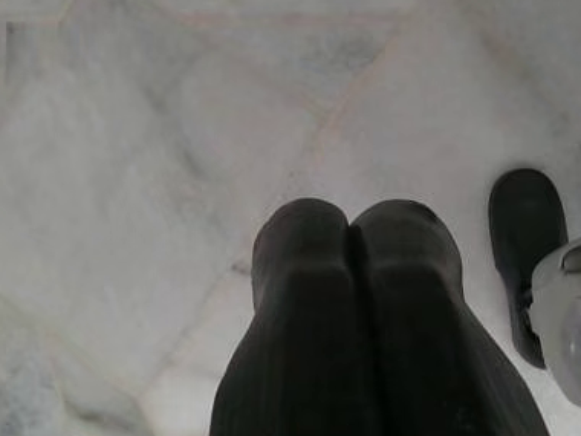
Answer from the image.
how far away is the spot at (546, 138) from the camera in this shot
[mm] 586mm
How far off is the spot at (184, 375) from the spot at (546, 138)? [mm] 441mm
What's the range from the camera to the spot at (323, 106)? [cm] 62.1cm
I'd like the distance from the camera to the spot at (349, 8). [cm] 60.8cm
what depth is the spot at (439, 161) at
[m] 0.605m
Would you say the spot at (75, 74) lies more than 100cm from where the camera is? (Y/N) N
